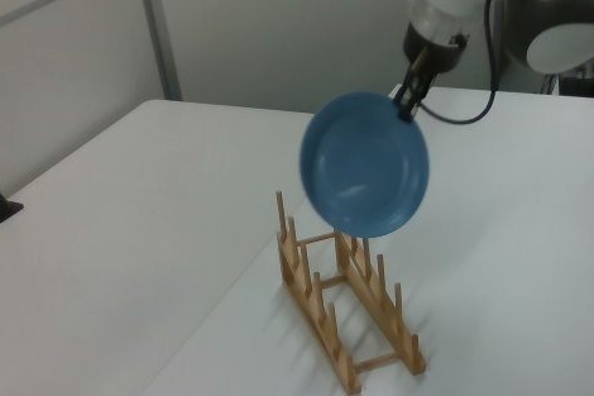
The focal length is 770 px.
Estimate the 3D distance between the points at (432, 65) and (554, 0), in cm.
20.9
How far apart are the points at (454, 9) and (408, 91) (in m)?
0.140
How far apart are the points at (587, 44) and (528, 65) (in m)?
0.060
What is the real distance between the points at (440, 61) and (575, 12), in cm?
21.0
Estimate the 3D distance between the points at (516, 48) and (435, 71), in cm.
16.7
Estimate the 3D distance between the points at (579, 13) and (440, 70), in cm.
22.3
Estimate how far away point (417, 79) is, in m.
0.957
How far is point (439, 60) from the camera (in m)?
0.920
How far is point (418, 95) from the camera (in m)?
1.007
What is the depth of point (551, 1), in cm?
74.5
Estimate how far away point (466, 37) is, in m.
0.885
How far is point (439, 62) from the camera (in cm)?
92.4
